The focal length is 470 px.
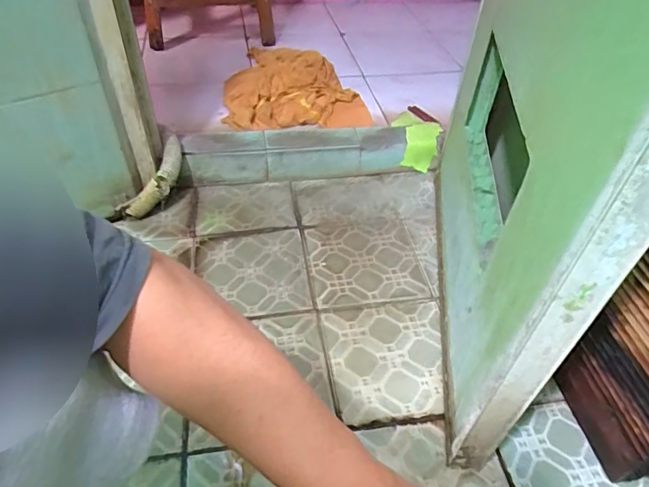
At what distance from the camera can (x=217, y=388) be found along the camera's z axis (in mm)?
294

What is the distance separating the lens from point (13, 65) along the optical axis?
729mm

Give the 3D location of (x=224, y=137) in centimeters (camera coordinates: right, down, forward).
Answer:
(-22.3, -23.6, 104.4)

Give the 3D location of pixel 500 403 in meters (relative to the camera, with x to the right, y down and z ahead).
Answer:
(0.177, 0.160, 0.469)

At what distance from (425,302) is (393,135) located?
436mm

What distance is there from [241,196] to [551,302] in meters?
0.775

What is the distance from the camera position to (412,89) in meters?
1.425

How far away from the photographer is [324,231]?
928mm

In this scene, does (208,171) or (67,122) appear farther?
(208,171)

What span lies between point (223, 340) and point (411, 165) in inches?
32.89

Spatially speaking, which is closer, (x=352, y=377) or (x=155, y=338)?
(x=155, y=338)

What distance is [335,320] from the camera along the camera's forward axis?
76.7 centimetres

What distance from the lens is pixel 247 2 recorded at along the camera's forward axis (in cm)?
186.5

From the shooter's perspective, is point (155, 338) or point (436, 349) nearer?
point (155, 338)

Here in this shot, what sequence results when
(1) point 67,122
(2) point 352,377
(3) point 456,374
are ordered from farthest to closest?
(1) point 67,122, (2) point 352,377, (3) point 456,374

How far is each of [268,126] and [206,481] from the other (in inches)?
32.42

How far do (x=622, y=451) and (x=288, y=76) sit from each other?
1.094 meters

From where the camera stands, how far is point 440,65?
4.663ft

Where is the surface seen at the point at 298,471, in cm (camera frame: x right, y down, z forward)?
(-1.6, 14.3, 29.4)

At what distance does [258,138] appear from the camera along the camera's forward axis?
102.7 cm

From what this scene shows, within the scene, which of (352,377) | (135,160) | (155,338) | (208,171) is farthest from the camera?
(208,171)

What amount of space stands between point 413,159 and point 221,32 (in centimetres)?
128.2

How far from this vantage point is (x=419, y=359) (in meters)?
0.711
